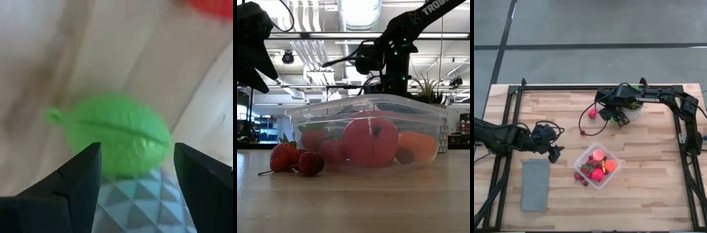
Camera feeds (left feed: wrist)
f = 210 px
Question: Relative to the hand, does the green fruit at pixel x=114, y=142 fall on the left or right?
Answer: Left

